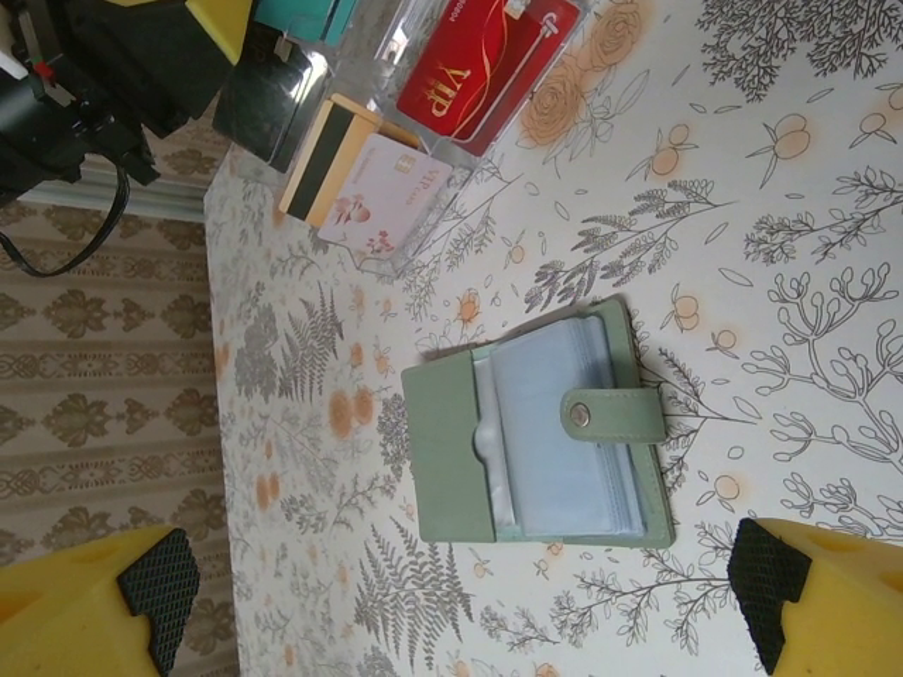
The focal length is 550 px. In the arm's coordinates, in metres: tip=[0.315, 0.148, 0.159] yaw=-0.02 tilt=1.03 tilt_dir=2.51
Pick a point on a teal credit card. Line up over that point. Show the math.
Teal credit card: at (308, 20)
Going straight down, the gripper lands at: (813, 460)
Offset right in the image ~ -0.181 m
Offset up in the image ~ 0.214 m
Image right, in the arm's axes = (cos(yaw), sin(yaw)) = (cos(-0.02), sin(-0.02)) = (1.000, -0.020)
Image up, in the arm's axes = (-sin(yaw), cos(yaw)) = (0.020, 1.000)
Move = offset right * image right + offset up * image up = -0.181 * (1.000, -0.020) + 0.214 * (0.020, 1.000) = (-0.177, 0.218) m
Target = tip + move = (0.315, 0.148) + (-0.177, 0.218) = (0.138, 0.366) m
Distance to move = sqrt((-0.177)**2 + 0.218**2) = 0.281 m
Lined up before moving (within 0.02 m)? 0.281 >= 0.02, so no
